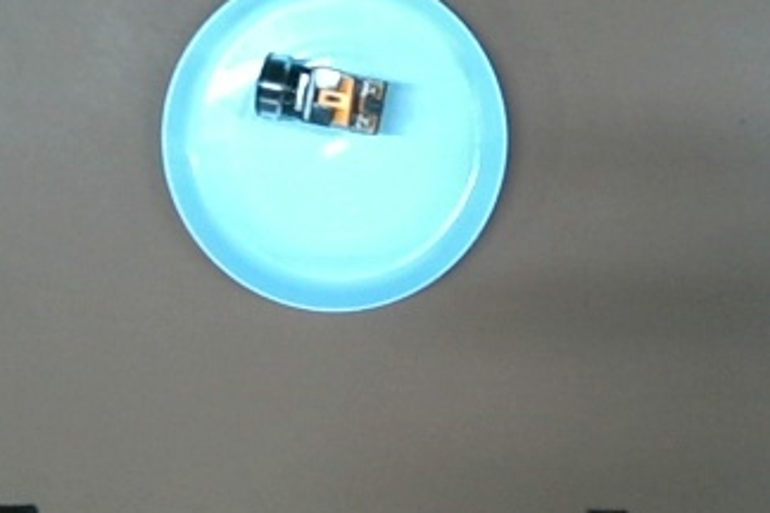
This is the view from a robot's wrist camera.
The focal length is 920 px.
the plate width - 18.8 cm
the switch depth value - 47.7 cm
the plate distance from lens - 51.4 cm
